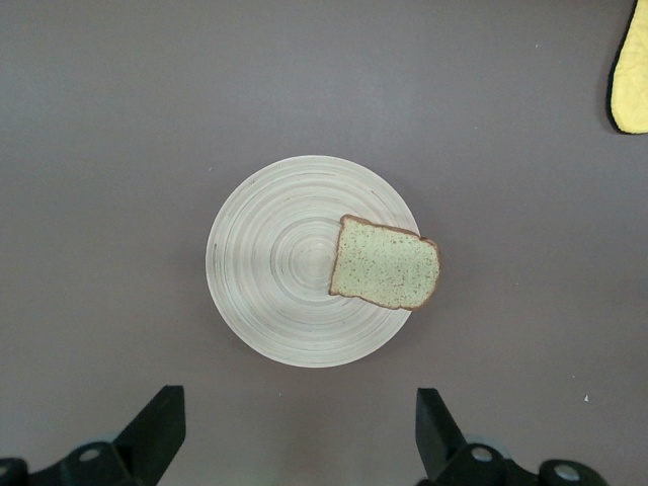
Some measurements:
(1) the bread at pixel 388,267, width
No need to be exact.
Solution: Approximately 14 centimeters.
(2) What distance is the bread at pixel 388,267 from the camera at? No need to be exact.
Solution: Looks like 53 centimeters.
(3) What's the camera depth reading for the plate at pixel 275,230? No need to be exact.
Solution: About 55 centimeters.
